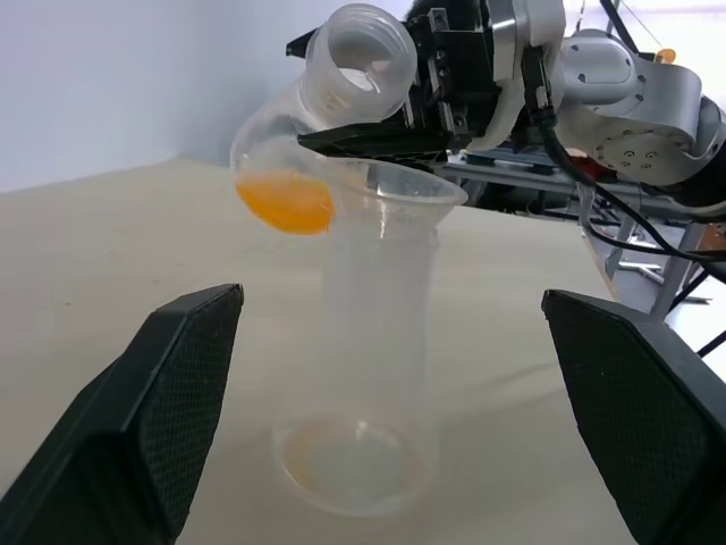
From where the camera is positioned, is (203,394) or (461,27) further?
(461,27)

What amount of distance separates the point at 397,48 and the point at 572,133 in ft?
0.47

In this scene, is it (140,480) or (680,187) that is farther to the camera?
(680,187)

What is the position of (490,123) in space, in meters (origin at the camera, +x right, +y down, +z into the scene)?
(0.066, -0.078, 0.229)

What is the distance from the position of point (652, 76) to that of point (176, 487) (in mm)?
316

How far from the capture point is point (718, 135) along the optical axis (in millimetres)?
269

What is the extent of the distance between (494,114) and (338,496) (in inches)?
7.92

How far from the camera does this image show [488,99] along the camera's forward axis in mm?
218

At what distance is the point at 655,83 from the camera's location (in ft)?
0.85

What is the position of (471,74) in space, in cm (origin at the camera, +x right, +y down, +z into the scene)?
(5.1, -9.4, 20.9)

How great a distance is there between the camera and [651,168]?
0.28m

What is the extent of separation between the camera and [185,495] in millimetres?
70

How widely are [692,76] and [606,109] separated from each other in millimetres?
55

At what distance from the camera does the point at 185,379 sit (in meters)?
0.07

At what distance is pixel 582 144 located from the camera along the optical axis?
0.28m

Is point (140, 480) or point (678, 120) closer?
point (140, 480)

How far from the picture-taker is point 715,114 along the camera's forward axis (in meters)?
0.27

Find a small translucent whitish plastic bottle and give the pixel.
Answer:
(329,78)
